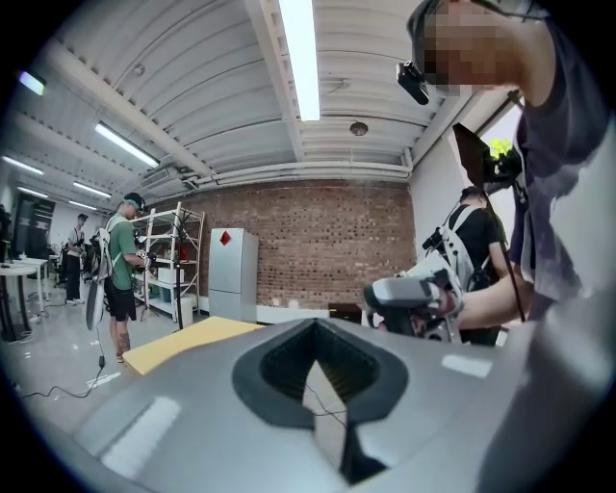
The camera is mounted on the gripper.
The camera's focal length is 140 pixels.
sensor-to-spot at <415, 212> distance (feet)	7.2
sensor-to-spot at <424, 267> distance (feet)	0.6
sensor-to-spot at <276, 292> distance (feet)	7.5
